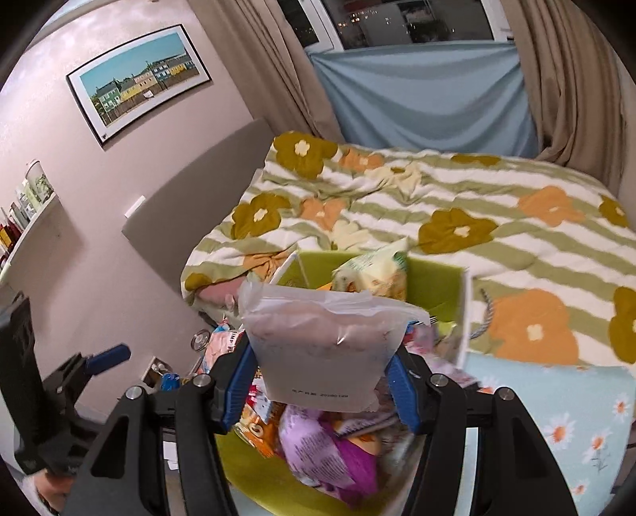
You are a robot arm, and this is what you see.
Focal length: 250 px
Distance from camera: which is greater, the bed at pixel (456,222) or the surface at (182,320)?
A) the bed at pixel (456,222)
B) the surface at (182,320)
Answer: B) the surface at (182,320)
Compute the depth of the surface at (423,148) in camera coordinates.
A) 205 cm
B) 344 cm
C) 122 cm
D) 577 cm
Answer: C) 122 cm
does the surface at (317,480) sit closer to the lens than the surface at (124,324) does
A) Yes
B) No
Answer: A) Yes
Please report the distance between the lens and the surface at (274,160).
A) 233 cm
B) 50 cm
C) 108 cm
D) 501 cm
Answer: C) 108 cm
